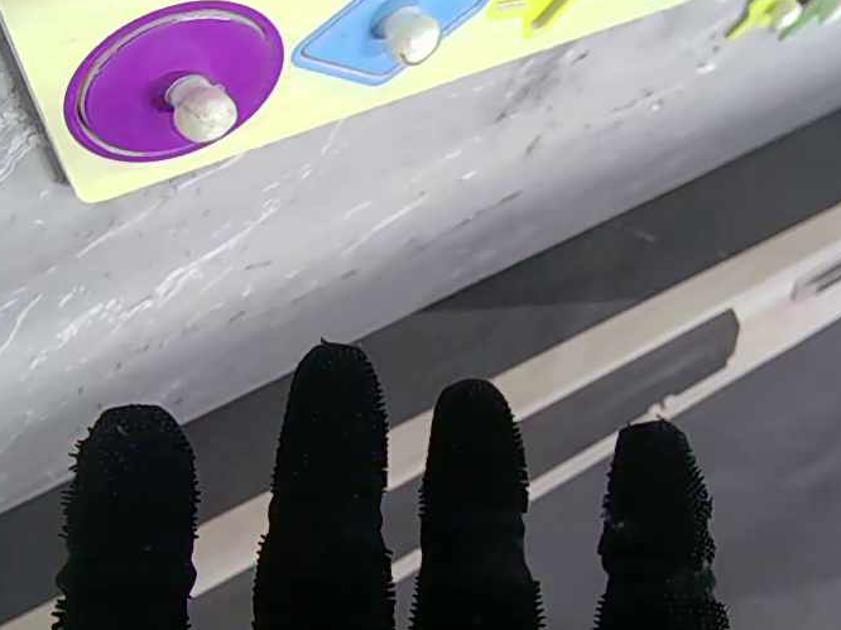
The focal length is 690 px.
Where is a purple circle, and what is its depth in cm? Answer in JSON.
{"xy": [211, 38], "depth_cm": 14.3}
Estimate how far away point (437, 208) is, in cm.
34.1
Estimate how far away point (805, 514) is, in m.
0.633
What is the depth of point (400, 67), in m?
0.192
